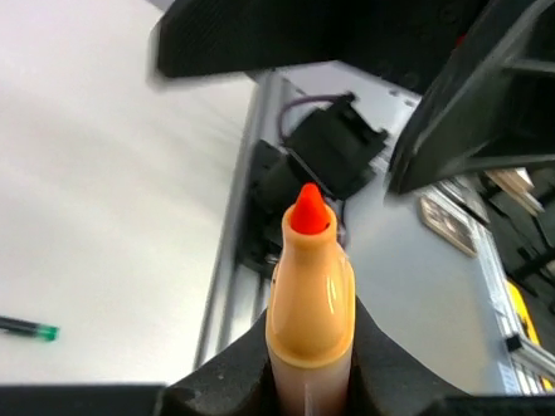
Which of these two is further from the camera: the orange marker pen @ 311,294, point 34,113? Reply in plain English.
That's point 34,113.
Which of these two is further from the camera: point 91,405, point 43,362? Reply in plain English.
That's point 43,362.
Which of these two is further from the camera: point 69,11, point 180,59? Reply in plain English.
That's point 69,11.
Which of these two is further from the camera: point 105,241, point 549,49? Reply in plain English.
That's point 105,241.
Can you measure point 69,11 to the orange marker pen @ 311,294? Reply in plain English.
I'd say 56.3 cm.
